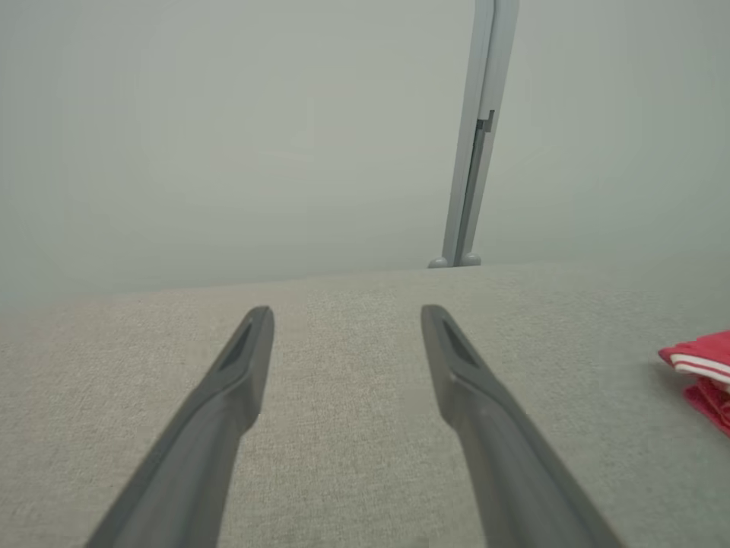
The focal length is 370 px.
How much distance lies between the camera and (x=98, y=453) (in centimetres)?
19.6

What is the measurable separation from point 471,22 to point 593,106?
278 millimetres

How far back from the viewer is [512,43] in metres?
0.60

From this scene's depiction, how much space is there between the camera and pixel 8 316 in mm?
331

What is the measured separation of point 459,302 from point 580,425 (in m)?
0.15

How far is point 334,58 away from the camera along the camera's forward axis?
552 millimetres

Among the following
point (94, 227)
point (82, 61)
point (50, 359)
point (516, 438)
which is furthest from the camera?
point (94, 227)

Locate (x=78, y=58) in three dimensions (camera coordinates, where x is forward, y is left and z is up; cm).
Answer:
(48.5, 38.8, 29.3)

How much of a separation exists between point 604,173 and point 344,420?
0.76 meters

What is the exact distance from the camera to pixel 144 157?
556mm

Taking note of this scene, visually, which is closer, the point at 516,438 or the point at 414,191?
the point at 516,438

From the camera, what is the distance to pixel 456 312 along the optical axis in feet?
1.07

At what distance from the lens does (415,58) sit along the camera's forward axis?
1.880 feet

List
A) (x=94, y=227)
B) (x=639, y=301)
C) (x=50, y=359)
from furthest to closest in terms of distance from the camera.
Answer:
(x=94, y=227) → (x=639, y=301) → (x=50, y=359)

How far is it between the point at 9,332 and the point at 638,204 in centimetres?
102.6

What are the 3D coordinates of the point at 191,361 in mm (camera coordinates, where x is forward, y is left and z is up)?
(265, 127, -65)

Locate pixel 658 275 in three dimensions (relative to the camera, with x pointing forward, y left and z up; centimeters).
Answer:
(41.1, -32.7, -0.2)

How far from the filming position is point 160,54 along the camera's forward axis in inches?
19.88

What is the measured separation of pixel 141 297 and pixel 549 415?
371 mm

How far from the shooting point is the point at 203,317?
1.064 ft

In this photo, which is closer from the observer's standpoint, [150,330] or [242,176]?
[150,330]

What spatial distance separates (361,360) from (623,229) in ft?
2.60
